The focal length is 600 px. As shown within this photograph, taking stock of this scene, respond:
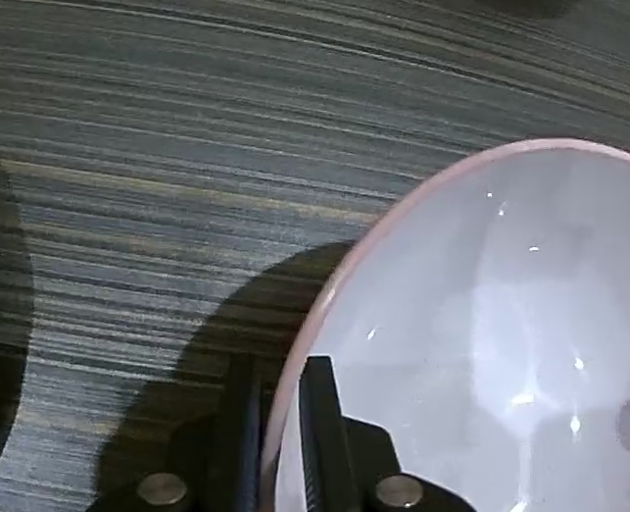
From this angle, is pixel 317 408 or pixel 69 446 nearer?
pixel 317 408

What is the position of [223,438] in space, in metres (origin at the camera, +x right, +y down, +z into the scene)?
(-0.014, 0.030, 0.093)

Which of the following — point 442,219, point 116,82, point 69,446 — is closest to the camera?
point 442,219

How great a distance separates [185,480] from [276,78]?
0.507 feet

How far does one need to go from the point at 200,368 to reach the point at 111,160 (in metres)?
0.073

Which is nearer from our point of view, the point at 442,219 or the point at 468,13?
the point at 442,219

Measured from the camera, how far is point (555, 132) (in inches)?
9.16

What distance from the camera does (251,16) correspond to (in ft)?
0.677

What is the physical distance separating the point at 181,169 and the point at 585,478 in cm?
17.0

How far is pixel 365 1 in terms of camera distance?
220mm

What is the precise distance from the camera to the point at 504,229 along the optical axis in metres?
0.160

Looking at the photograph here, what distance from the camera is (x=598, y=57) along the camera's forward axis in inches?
9.78

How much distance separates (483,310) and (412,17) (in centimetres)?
12.1

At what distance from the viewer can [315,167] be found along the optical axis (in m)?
0.203

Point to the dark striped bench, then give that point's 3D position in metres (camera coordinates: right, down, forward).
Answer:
(189, 80), at (-0.043, -0.060, 0.196)

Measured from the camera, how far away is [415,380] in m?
0.174

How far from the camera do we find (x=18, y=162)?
177 mm

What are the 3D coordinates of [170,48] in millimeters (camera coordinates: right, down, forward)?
(-50, -72, 197)
